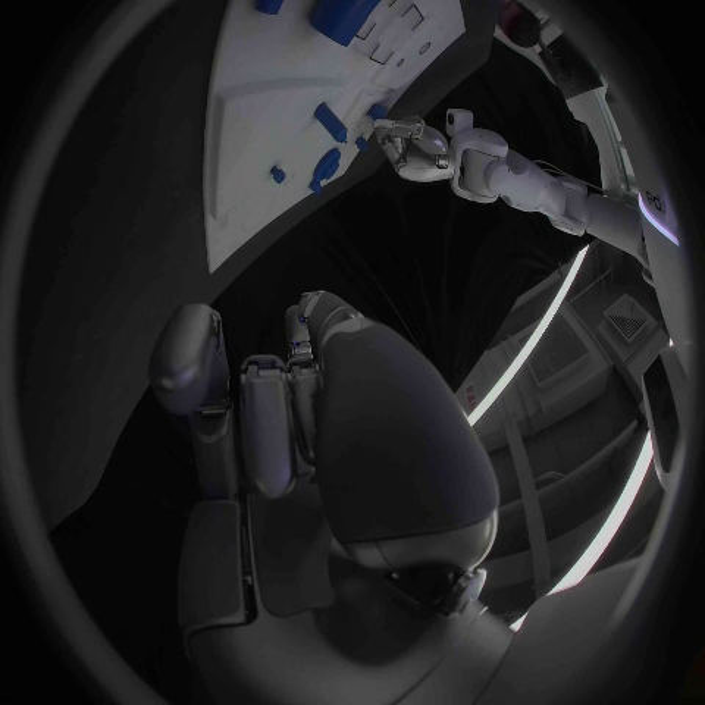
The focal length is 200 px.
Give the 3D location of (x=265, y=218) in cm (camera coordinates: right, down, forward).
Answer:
(-13.0, -17.0, 27.5)

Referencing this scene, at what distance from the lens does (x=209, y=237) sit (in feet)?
0.596

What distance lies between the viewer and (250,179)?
157 millimetres

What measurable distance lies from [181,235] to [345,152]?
326 millimetres

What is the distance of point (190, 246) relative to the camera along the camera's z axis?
171 millimetres

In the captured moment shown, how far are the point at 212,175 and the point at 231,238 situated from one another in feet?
0.401

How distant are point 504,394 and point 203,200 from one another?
100.07 inches

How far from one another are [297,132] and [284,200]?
14.3 centimetres

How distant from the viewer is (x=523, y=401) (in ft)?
5.229

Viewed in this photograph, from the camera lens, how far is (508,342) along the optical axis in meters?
1.929

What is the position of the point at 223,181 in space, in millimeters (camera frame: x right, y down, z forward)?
(-104, -116, 127)

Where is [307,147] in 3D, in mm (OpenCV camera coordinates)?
(-49, -206, 199)

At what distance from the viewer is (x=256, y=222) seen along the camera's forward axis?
0.260 m

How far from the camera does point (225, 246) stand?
229 millimetres

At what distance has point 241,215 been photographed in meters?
0.208

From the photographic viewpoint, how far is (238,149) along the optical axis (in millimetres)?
112

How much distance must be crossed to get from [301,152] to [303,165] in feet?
0.133
